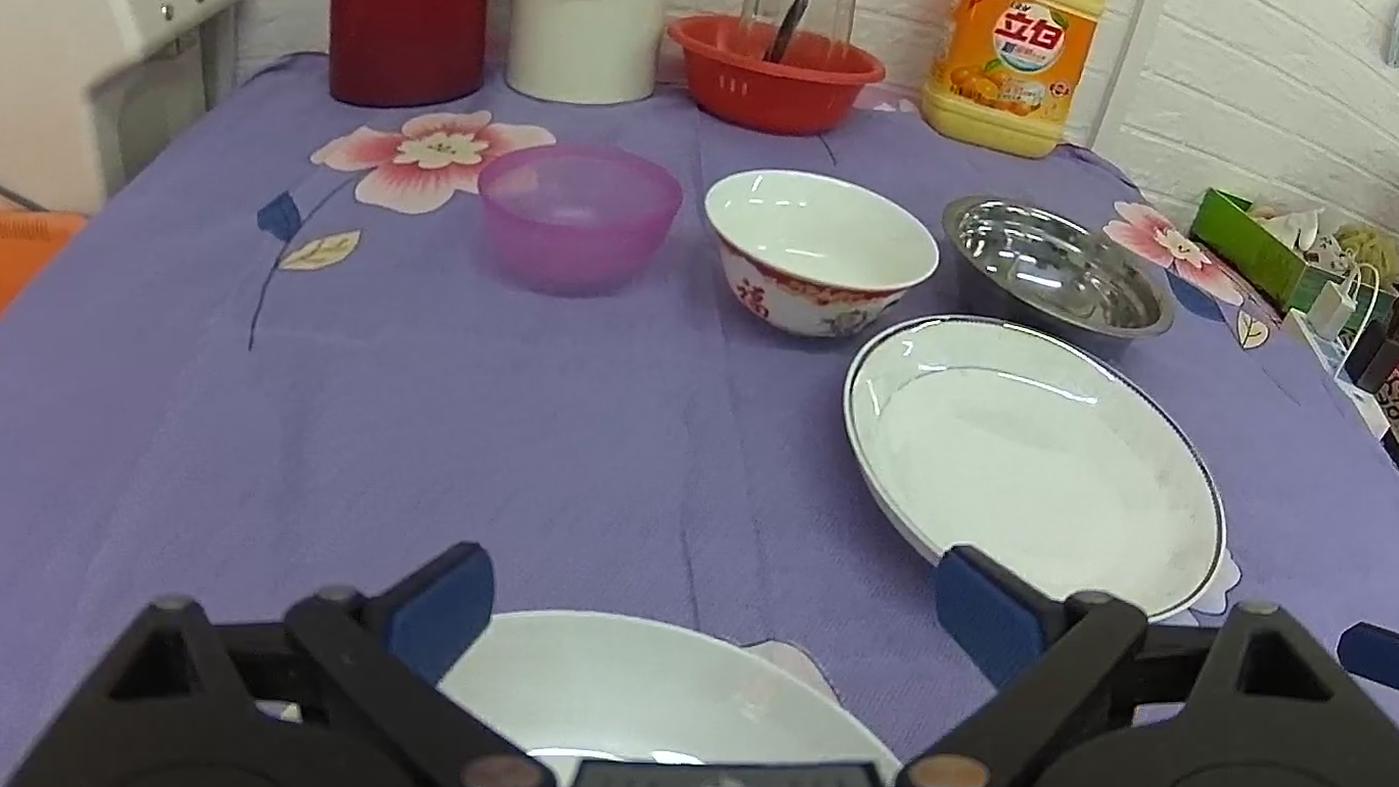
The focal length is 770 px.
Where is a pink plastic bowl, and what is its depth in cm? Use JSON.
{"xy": [594, 198], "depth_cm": 40.5}
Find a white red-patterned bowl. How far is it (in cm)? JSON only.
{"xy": [872, 249], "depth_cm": 39.0}
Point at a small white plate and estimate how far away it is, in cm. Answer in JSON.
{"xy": [998, 438], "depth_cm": 32.8}
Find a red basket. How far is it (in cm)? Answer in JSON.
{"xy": [799, 97], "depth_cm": 56.6}
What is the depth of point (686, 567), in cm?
25.2
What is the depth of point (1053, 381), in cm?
34.8
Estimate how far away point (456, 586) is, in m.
0.115
